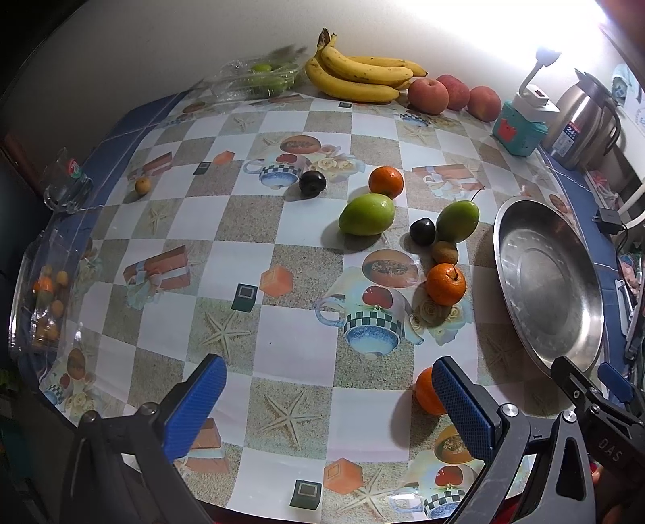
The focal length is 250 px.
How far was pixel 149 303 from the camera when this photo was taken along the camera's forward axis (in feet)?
0.686

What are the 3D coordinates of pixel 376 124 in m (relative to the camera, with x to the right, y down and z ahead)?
(0.074, -0.235, 0.307)

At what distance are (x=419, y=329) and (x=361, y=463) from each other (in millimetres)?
126

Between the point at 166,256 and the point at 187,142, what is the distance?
0.212 meters

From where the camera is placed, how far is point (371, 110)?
0.324 metres

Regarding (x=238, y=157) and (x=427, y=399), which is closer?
(x=427, y=399)

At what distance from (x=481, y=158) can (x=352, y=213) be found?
0.267m

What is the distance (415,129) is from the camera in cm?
30.9

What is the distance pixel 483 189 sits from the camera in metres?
0.269

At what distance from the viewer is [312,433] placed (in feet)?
0.562

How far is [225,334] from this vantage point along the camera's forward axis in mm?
201

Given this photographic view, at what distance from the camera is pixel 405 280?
0.221 meters

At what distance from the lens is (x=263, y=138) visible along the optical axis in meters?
0.297

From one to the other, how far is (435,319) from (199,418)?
199mm

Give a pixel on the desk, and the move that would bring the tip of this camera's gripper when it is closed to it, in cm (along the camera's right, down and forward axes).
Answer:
(281, 334), offset (-3.7, 0.8, 7.1)

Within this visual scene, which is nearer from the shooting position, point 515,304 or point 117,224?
point 515,304

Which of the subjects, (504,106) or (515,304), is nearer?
(515,304)

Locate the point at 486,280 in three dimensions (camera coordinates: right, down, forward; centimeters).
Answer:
(16.9, -0.3, 22.3)
